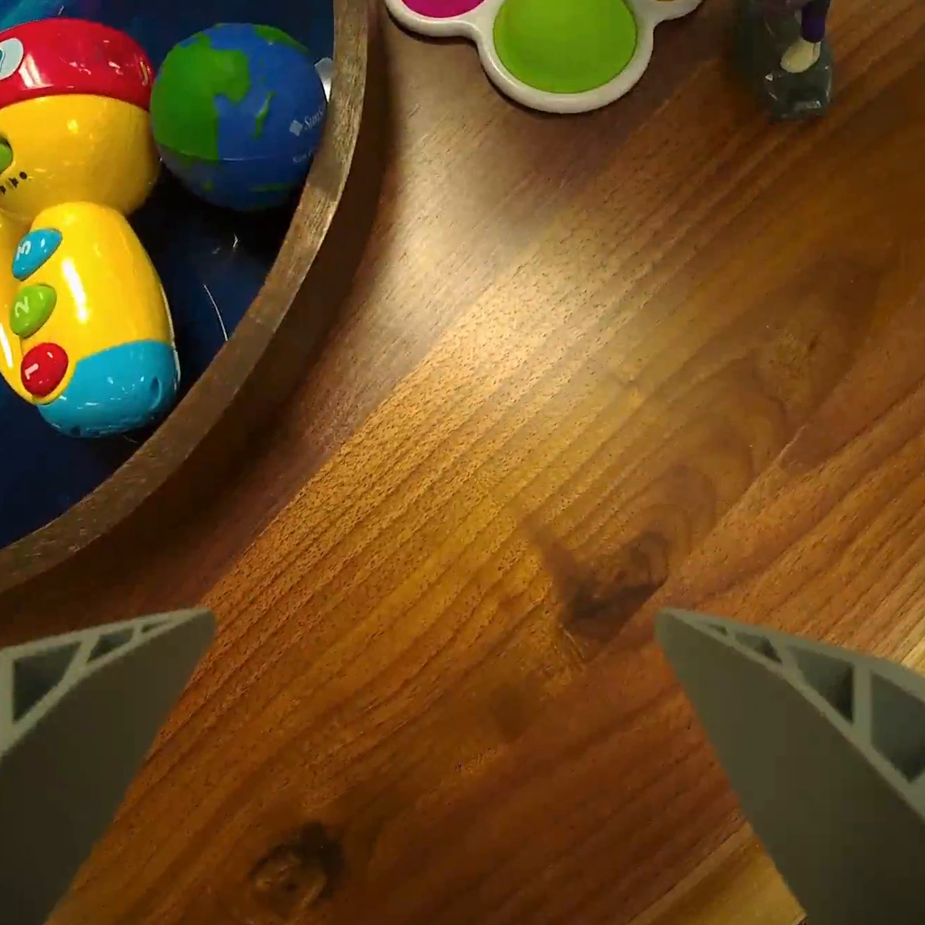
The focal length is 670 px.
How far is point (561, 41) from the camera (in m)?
0.268
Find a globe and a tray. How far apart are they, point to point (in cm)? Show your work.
Globe: pixel (239, 114), depth ~ 20.9 cm
Tray: pixel (316, 288), depth ~ 24.1 cm
Gap in the image plane ~ 5.5 cm
Depth gap = 24.1 - 20.9 = 3.2 cm
Straight-line distance = sqrt(gap in the image plane**2 + depth gap**2) = sqrt(5.5**2 + 3.2**2) = 6.4 cm
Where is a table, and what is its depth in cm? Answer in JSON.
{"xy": [603, 421], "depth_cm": 25.5}
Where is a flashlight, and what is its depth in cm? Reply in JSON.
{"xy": [67, 230], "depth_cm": 22.0}
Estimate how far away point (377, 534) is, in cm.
26.0
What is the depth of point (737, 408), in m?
0.249
